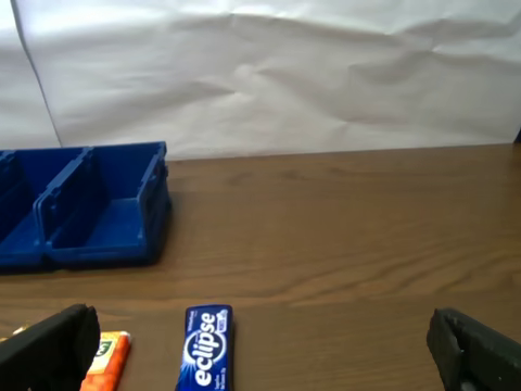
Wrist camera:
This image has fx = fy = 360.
What distance along the pointing axis separates the jaws from the blue three-compartment tray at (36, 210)? No need to be exact. Say it as you would aloud.
Answer:
Twenty-one centimetres
In the photo, does the blue three-compartment tray appear to the left of the hand? True or false?
Answer:
True
